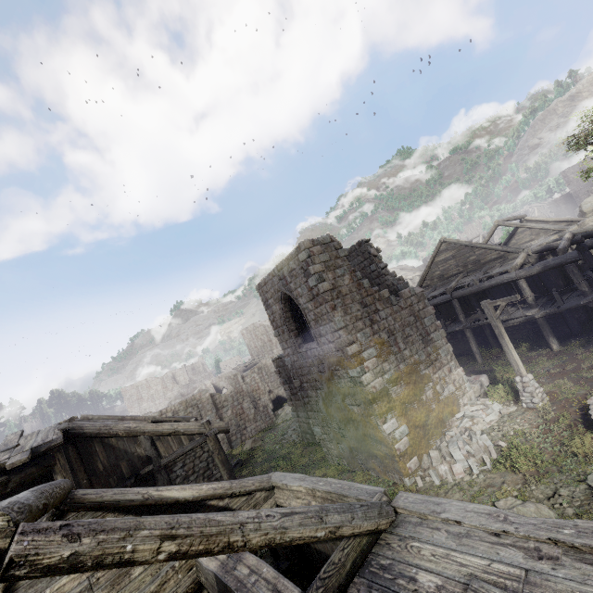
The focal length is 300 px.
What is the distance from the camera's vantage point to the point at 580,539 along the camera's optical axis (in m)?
3.39

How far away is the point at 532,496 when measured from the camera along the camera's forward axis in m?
8.37

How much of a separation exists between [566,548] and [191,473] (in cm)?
1319

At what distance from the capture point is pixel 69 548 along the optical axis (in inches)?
112

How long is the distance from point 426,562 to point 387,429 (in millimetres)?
8148

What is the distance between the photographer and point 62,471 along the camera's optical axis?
939cm

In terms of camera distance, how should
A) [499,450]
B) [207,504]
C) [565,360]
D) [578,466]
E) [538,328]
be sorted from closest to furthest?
[207,504]
[578,466]
[499,450]
[565,360]
[538,328]

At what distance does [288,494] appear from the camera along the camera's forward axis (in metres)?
7.96

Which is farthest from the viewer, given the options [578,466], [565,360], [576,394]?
[565,360]

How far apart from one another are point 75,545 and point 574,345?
71.8 feet

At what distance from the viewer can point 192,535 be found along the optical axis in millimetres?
3418

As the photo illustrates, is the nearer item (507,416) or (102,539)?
(102,539)

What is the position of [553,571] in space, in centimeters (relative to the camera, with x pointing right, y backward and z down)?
(285, -329, 305)

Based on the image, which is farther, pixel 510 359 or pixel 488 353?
pixel 488 353

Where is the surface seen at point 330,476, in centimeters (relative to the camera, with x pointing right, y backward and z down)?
(168, -1476, 897)

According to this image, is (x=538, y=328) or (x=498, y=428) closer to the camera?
(x=498, y=428)

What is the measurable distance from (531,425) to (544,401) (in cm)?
172

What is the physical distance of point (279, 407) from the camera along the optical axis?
1406 inches

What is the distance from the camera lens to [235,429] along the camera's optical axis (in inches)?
1156

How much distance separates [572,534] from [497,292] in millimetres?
20385

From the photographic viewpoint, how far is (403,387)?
1290 centimetres

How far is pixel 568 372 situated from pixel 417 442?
838 cm

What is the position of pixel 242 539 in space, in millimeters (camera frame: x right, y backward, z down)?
(-672, -3678, 3017)
